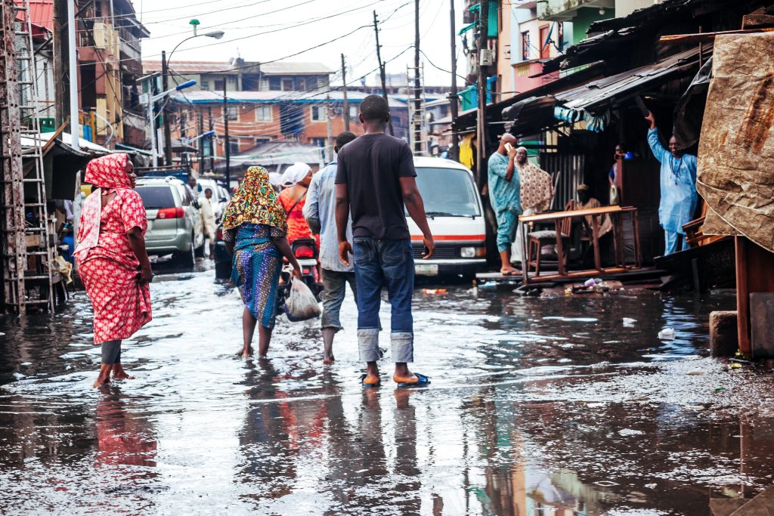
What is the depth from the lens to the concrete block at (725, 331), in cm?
784.8
